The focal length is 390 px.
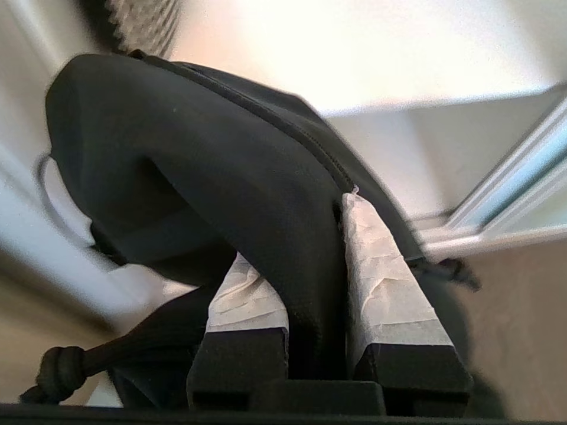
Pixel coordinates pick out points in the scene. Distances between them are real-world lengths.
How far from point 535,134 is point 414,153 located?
43.3cm

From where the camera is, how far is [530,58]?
2.254 feet

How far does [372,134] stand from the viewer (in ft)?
3.97

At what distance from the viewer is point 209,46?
0.66 m

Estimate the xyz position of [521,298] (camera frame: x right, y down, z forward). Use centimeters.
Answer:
(64.8, 23.6, 104.5)

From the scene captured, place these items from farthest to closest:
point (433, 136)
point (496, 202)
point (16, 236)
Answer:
point (433, 136)
point (496, 202)
point (16, 236)

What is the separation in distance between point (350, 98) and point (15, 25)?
0.44 m

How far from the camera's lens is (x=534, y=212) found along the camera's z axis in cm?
89.3

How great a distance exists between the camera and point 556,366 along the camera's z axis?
3.144ft

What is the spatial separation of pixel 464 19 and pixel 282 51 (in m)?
0.36

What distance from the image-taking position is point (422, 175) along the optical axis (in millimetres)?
1142

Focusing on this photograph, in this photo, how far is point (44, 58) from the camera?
37.4 cm

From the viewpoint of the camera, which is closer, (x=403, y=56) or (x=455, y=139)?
(x=403, y=56)

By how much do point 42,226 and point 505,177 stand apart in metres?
0.89

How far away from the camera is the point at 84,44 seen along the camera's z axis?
17.93 inches

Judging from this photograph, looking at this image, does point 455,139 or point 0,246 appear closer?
point 0,246

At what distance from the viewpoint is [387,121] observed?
123.1 centimetres

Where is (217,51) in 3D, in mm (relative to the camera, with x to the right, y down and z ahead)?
(-114, -276, 657)

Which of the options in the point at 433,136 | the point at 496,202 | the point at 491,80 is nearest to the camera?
the point at 491,80

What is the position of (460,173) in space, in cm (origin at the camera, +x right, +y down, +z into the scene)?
(49.7, -10.8, 108.3)

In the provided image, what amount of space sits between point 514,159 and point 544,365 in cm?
54.0

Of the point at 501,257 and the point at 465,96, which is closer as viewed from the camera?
the point at 465,96

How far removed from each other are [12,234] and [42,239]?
0.04 metres
